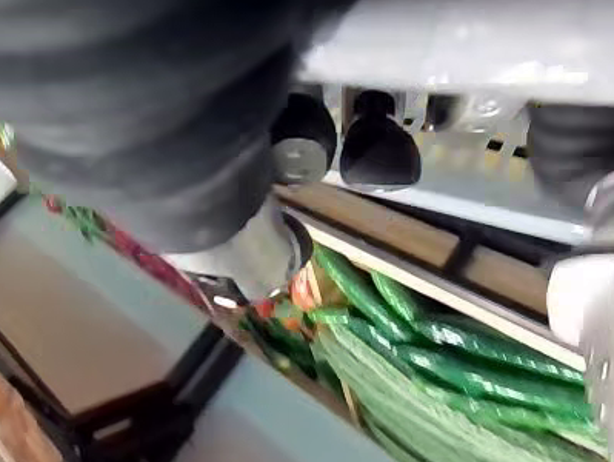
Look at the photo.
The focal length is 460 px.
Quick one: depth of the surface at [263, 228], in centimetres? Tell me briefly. The range from the camera to the surface at [263, 228] is 9.1 cm.
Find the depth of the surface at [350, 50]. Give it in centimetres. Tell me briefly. The surface at [350, 50] lies at roughly 6.6 cm from the camera.
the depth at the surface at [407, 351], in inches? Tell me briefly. In camera coordinates, the surface at [407, 351] has a depth of 17.7 in.
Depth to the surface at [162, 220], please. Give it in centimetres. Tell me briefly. In this image, the depth of the surface at [162, 220] is roughly 7.4 cm.
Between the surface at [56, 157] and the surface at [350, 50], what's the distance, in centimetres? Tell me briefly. The surface at [350, 50] lies at a distance from the surface at [56, 157] of about 4.4 cm.
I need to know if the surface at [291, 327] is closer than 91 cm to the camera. Yes
